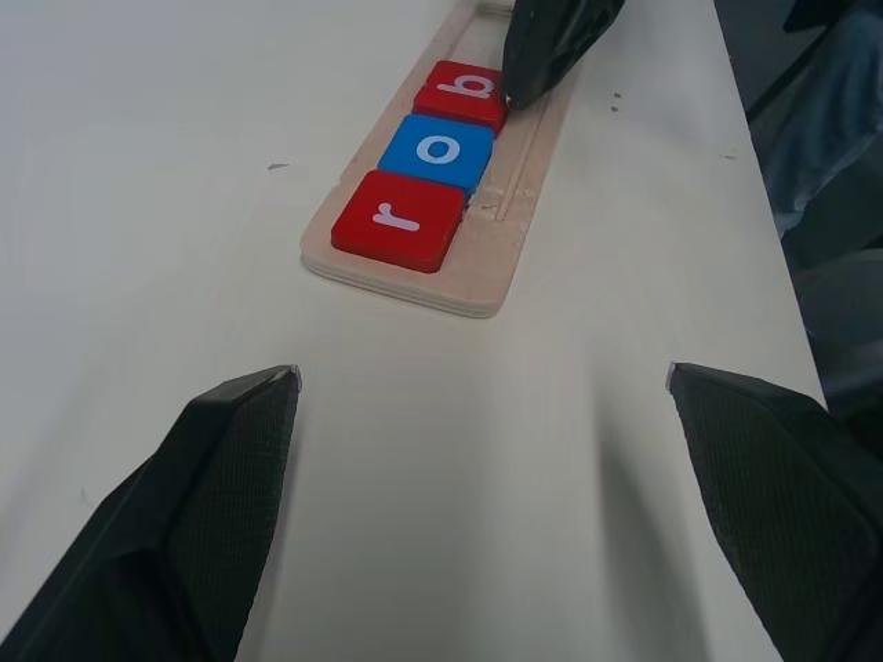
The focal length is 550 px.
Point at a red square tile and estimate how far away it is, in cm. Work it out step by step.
Position in the image: (400, 219)
Endpoints: (346, 205), (453, 233)
Size in pixels = √((453 − 346)² + (233 − 205)²) = 111 px
Actual size ≈ 3.2 cm
Depth = focal length × actual size ÷ size in pixels = 550 × 3.2 ÷ 111 = 15.9 cm
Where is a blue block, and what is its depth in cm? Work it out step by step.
Position in the image: (431, 148)
Endpoints: (394, 137), (486, 165)
Size in pixels = √((486 − 394)² + (165 − 137)²) = 96 px
Actual size ≈ 3.2 cm
Depth = focal length × actual size ÷ size in pixels = 550 × 3.2 ÷ 96 = 18.3 cm
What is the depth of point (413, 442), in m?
0.133
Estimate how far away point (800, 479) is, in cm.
6.8
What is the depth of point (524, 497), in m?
0.126
